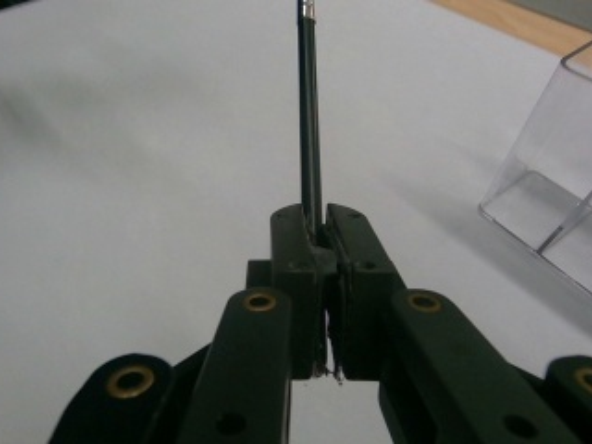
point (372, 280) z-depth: 8cm.
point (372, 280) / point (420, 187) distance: 20cm.
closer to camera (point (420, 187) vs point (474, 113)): Point (420, 187).
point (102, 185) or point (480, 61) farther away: Point (480, 61).
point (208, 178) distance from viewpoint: 27cm.
